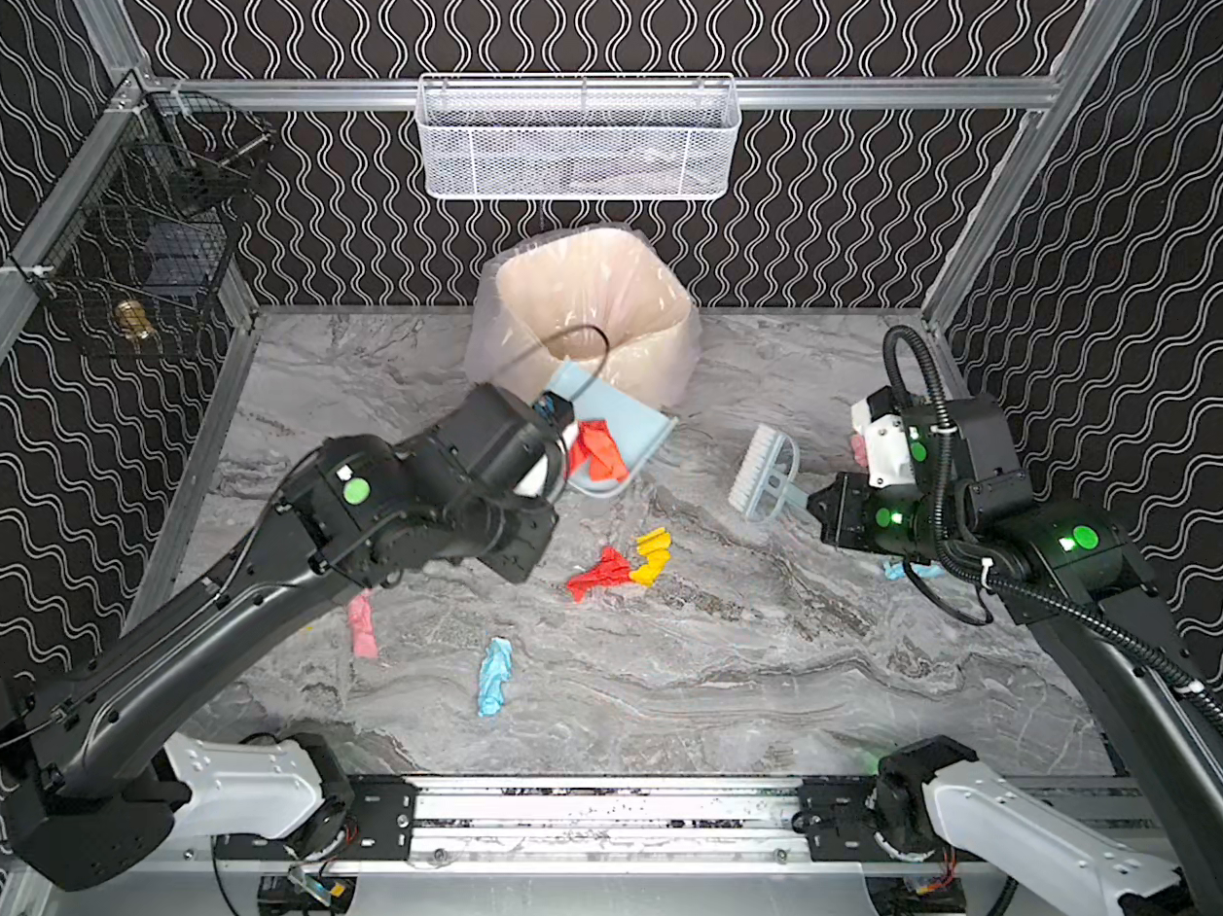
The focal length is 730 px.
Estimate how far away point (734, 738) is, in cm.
81.6
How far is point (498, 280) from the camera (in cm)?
90.8
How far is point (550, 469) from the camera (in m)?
0.49
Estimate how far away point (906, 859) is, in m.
0.73
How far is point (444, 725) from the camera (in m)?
0.83
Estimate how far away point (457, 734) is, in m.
0.82
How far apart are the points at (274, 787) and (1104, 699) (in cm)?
61.5
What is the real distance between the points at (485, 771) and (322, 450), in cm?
51.3
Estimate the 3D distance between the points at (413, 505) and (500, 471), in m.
0.08
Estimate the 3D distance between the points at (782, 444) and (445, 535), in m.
0.47
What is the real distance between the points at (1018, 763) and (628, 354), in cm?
62.3
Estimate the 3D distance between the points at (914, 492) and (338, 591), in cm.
45.5
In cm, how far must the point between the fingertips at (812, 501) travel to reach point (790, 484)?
4.0
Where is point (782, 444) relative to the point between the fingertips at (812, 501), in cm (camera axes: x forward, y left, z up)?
7.0, 0.8, 5.1
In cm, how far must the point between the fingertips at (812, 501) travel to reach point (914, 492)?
14.2
